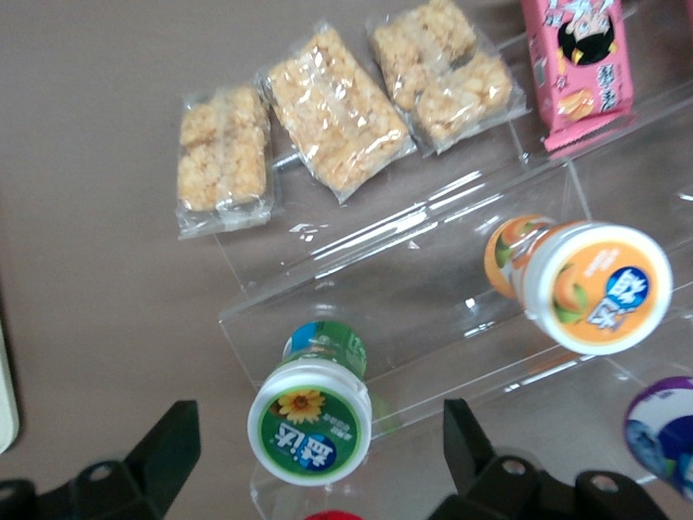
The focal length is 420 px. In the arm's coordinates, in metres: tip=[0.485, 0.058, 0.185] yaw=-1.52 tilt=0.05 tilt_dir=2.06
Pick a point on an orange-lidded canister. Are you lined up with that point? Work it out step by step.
Orange-lidded canister: pixel (590, 287)
Where the gripper would land: (332, 371)
Offset right in the image: about 0.107 m
Offset up in the image: about 0.037 m
Image right, in the arm's axes = (cos(yaw), sin(yaw)) = (cos(-1.52), sin(-1.52)) = (0.051, -0.999)
Image up, in the arm's axes = (-sin(yaw), cos(yaw)) = (0.999, 0.051)
Move = offset right * image right + offset up * image up = 0.107 * (0.051, -0.999) + 0.037 * (0.999, 0.051) = (0.042, -0.105) m
Target = tip + move = (0.485, 0.058) + (0.042, -0.105) = (0.527, -0.047) m
Length of the move = sqrt(0.042^2 + (-0.105)^2) = 0.113 m
Lined up (within 0.02 m)? 0.113 >= 0.02, so no
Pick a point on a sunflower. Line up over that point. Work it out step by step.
Sunflower: pixel (310, 416)
Where the gripper would land: (332, 371)
Offset right in the image: about -0.010 m
Offset up in the image: about -0.019 m
Image right, in the arm's axes = (cos(yaw), sin(yaw)) = (cos(-1.52), sin(-1.52)) = (0.051, -0.999)
Image up, in the arm's axes = (-sin(yaw), cos(yaw)) = (0.999, 0.051)
Move = offset right * image right + offset up * image up = -0.010 * (0.051, -0.999) + (-0.019) * (0.999, 0.051) = (-0.019, 0.009) m
Target = tip + move = (0.485, 0.058) + (-0.019, 0.009) = (0.466, 0.067) m
Length of the move = sqrt((-0.019)^2 + 0.009^2) = 0.021 m
Lined up to begin with (within 0.02 m)? 0.021 >= 0.02, so no
